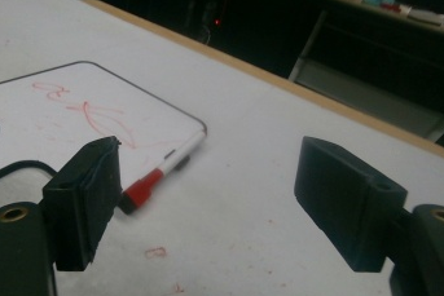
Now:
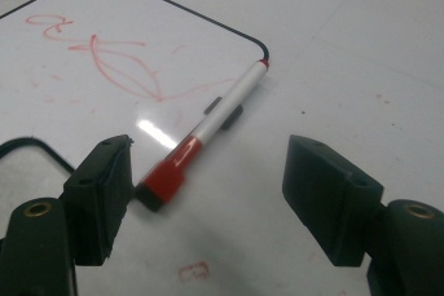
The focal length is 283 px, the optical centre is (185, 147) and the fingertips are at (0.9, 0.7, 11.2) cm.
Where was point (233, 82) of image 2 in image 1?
[183, 142]
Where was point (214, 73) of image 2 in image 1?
[171, 135]
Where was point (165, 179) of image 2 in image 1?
[138, 191]
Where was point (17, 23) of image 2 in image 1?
[25, 86]
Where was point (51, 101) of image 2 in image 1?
[52, 139]
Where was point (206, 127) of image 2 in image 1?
[166, 165]
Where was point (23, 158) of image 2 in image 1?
[28, 175]
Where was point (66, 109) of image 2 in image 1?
[65, 146]
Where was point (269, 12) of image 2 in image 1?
[208, 104]
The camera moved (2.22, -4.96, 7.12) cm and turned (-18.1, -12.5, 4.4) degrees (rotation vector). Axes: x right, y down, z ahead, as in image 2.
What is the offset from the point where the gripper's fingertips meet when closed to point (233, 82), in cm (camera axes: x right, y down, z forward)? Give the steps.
Match in image 1: (183, 142)
Lens distortion: small
Without the rotation = (183, 142) rotated by (18.1, 12.5, -4.4) degrees = (244, 45)
Disparity in y = 45 − 82 = -37 px
Pixels from centre = 45 − 147 = -102 px
Depth = (focal length × move down − pixels from centre × move ahead) ÷ disparity = (283 × (-4.96) − (-102) × 7.12) ÷ (-37) = (-1403.68 − (-726.24)) ÷ (-37) = -677.44 ÷ (-37) = 18.3 cm
Right of the camera = (x − centre x) × depth ÷ focal length = (233 − 185) × 18.3 ÷ 283 = 3.1 cm
Down from the camera = (y − centre y) × depth ÷ focal length = (82 − 147) × 18.3 ÷ 283 = -4.2 cm
From the fingertips = (right, down, depth) − fingertips = (3.1, -4.2, 18.3) − (0.9, 0.7, 11.2) = (2.2, -4.9, 7.1) cm
Is that point where the fingertips would close? no
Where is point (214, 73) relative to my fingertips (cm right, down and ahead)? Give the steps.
Match in image 1: (171, 135)
Lens distortion: small
Without the rotation = (171, 135) rotated by (18.1, 12.5, -4.4) degrees = (230, 39)
Disparity in y = 39 − 73 = -34 px
Pixels from centre = 39 − 147 = -108 px
Depth = (focal length × move down − pixels from centre × move ahead) ÷ disparity = (283 × (-4.96) − (-108) × 7.12) ÷ (-34) = (-1403.68 − (-768.96)) ÷ (-34) = -634.72 ÷ (-34) = 18.7 cm
Right of the camera = (x − centre x) × depth ÷ focal length = (214 − 185) × 18.7 ÷ 283 = 1.9 cm
Down from the camera = (y − centre y) × depth ÷ focal length = (73 − 147) × 18.7 ÷ 283 = -4.9 cm
From the fingertips = (right, down, depth) − fingertips = (1.9, -4.9, 18.7) − (0.9, 0.7, 11.2) = (1.0, -5.6, 7.5) cm
Is that point where the fingertips would close? no
